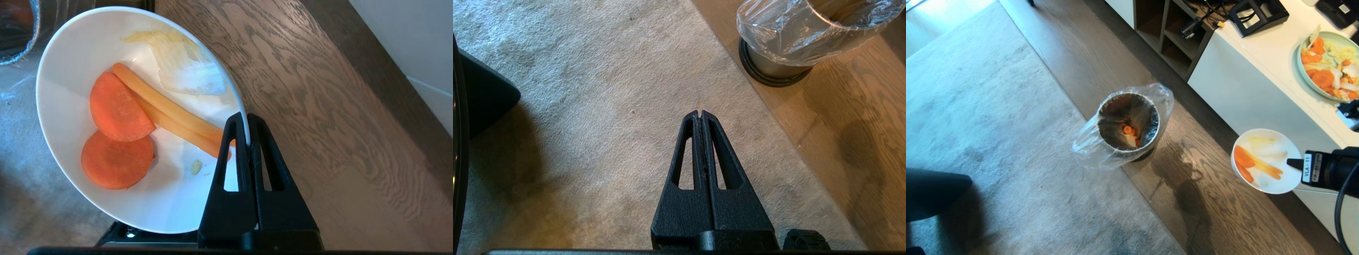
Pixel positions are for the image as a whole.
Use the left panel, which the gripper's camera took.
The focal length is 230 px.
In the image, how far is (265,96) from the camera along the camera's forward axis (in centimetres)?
59.5

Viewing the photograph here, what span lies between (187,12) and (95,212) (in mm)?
784

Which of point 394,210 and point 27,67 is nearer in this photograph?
point 27,67

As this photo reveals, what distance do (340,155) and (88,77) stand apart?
66.3cm

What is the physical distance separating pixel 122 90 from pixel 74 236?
1090 millimetres

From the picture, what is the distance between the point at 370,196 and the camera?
70.0 centimetres

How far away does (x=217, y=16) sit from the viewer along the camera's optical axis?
1.718ft

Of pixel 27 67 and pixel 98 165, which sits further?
pixel 27 67

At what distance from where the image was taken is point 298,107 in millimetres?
599

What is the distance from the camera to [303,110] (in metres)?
0.601

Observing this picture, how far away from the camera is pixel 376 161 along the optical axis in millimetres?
646

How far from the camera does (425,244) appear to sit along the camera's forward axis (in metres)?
0.765

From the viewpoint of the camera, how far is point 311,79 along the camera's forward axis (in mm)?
564

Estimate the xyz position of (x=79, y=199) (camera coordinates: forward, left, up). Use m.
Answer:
(0.830, 0.548, -0.261)

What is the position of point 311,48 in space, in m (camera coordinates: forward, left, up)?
(0.533, -0.195, 0.189)

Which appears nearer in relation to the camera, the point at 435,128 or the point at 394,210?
the point at 435,128

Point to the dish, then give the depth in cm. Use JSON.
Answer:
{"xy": [70, 71], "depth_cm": 12.5}

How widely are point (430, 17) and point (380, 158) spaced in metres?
0.510
